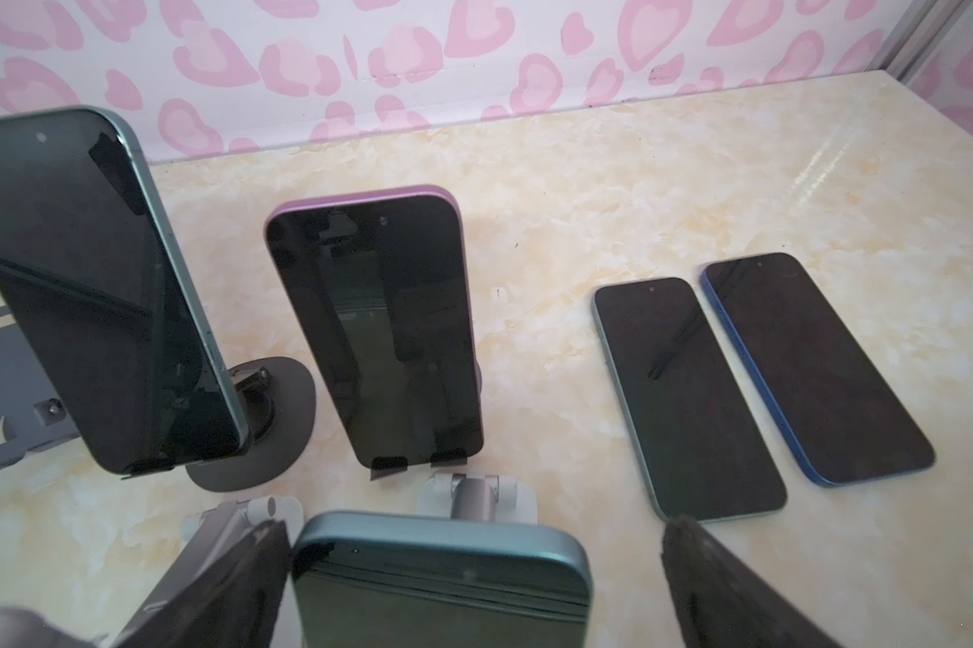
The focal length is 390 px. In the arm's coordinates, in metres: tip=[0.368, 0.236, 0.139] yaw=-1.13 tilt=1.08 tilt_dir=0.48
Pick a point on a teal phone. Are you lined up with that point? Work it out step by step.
Teal phone: pixel (437, 584)
Where the gripper would land if it went straight down: (468, 542)
Gap right in the image ~ -0.007 m
Gap up in the image ~ -0.008 m
Image right, in the arm's axes = (cos(yaw), sin(yaw)) = (cos(-1.13), sin(-1.13)) = (0.427, -0.904)
Image up, in the arm's axes = (-sin(yaw), cos(yaw)) = (0.904, 0.427)
Move = gap right * image right + gap up * image up = -0.007 * (0.427, -0.904) + (-0.008) * (0.904, 0.427) = (-0.010, 0.003) m
Target = tip + move = (0.368, 0.236) + (-0.010, 0.003) = (0.358, 0.239) m
Distance to move = sqrt((-0.010)**2 + 0.003**2) = 0.010 m
Lined up (within 0.02 m)? 0.010 < 0.02, so yes
